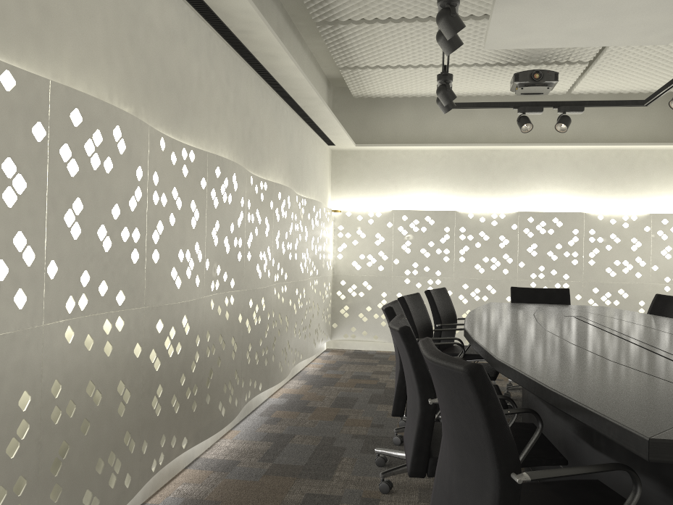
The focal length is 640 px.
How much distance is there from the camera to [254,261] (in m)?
3.62

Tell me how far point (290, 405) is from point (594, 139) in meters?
4.03

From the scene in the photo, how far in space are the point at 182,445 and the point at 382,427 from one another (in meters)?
1.22

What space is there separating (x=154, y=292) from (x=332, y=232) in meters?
4.06

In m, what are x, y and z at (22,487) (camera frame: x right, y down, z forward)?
(-0.84, 0.63, 1.72)

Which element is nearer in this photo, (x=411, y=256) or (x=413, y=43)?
(x=413, y=43)

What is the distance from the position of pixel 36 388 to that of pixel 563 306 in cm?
337

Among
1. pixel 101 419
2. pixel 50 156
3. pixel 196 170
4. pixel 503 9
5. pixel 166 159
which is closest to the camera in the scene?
pixel 50 156

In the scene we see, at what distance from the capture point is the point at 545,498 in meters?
1.55

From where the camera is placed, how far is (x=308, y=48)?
529 cm

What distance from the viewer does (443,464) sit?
61.9 inches

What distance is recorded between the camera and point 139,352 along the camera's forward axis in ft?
7.84

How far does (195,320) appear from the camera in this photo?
2.75 meters

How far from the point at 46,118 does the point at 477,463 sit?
137cm

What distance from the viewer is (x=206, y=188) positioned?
2873 mm

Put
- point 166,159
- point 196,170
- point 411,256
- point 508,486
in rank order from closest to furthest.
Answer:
point 508,486, point 166,159, point 196,170, point 411,256

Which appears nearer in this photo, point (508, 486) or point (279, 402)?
point (508, 486)

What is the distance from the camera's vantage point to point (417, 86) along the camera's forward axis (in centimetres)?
579

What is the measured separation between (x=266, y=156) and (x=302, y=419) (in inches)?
64.6

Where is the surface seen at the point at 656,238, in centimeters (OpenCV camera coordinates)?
(295, -13, 594)

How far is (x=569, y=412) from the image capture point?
56.4 inches

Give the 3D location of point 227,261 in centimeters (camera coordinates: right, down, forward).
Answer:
(-55, 5, 322)
